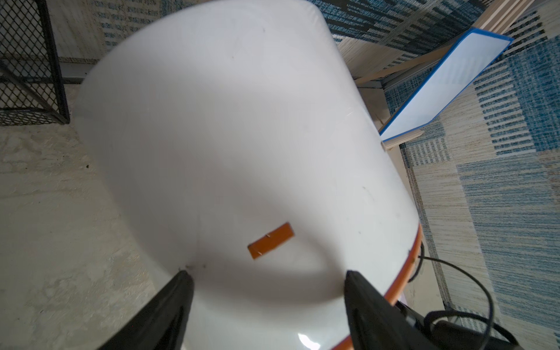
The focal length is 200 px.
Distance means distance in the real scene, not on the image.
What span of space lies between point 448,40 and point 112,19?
73.9cm

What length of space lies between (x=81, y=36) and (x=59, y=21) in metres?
0.023

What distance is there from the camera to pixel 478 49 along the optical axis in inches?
12.93

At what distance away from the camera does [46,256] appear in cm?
21.7

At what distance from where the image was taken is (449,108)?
1.839 ft

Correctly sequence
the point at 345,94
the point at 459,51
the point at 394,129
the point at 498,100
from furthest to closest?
the point at 498,100
the point at 394,129
the point at 459,51
the point at 345,94

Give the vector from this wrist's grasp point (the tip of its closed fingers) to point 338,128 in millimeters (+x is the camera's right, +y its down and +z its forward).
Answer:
(38, -73, 17)

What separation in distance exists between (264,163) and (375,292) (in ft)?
0.223

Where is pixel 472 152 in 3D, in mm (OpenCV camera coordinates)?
(554, -44, 537)

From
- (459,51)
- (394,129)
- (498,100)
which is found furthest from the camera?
(498,100)

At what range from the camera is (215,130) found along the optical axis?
9.1 centimetres

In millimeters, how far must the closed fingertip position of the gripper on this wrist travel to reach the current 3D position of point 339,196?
52

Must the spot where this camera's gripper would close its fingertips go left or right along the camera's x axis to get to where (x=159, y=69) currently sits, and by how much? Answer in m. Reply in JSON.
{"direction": "left", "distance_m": 0.052}

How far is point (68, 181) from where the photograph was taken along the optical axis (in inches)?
9.33

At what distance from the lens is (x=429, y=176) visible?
0.630 metres

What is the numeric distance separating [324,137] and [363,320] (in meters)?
0.080

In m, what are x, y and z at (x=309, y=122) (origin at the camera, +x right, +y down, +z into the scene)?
(0.020, -0.024, 0.105)

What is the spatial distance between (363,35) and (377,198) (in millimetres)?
430

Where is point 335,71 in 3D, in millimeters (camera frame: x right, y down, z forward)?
(40, -57, 122)

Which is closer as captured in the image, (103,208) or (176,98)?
(176,98)

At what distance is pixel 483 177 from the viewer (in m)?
0.525

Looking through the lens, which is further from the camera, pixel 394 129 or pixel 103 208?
pixel 394 129

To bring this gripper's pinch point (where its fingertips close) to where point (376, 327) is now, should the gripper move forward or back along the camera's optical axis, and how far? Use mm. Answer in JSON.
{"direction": "back", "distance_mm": 25}

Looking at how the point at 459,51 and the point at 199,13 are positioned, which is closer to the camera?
the point at 199,13

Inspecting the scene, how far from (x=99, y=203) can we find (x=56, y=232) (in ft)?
0.153

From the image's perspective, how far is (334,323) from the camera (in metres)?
0.092

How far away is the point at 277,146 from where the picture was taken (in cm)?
9.7
